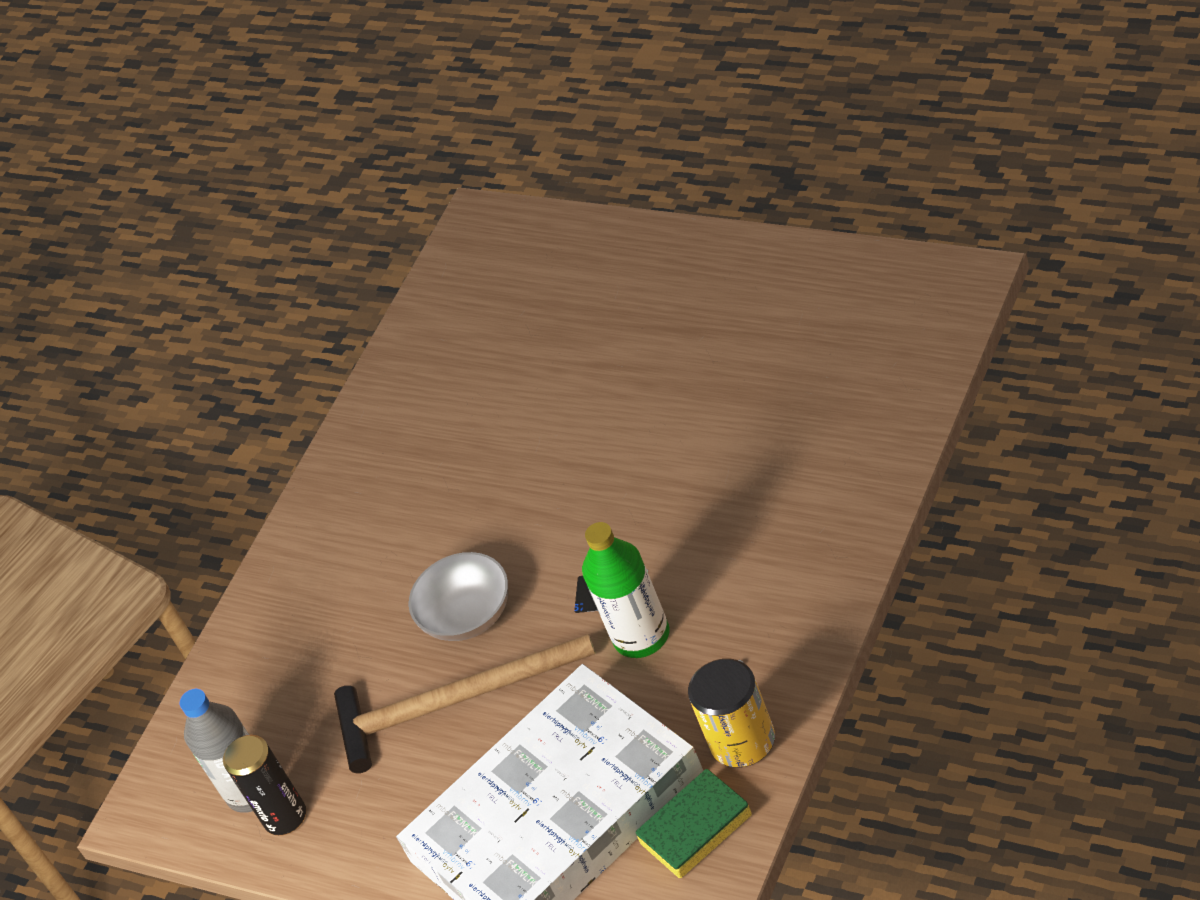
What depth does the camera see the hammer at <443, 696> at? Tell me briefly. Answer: The camera is 308 cm from the hammer at <443, 696>.
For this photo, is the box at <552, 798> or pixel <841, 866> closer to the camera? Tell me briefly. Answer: The nearer one is the box at <552, 798>.
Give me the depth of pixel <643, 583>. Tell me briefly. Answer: It's roughly 300 cm from the lens.
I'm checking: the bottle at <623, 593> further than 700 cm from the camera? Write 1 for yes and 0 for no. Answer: 0
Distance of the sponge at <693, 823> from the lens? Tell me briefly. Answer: 288 cm or so.
